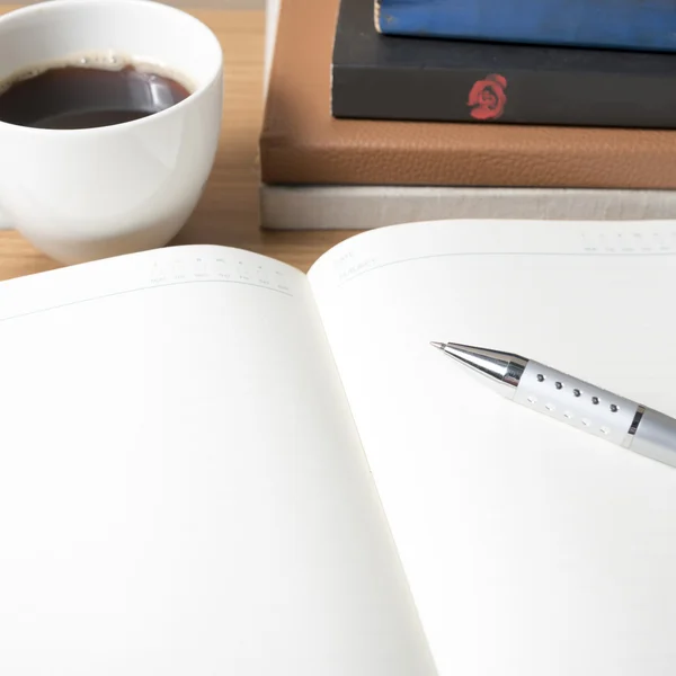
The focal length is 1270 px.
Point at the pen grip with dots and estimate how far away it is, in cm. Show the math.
Position in the image: (576, 402)
Opposite edges: (519, 379), (631, 426)
Apparent size = √((631 − 519)² + (426 − 379)²) = 121 px
Physical size ≈ 3.0 cm
Distance = focal length × physical size / apparent size = 1270 × 3.0 / 121 = 31.5 cm
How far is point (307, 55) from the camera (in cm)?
41.7
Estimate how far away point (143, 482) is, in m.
0.301
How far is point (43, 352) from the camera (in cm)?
32.9
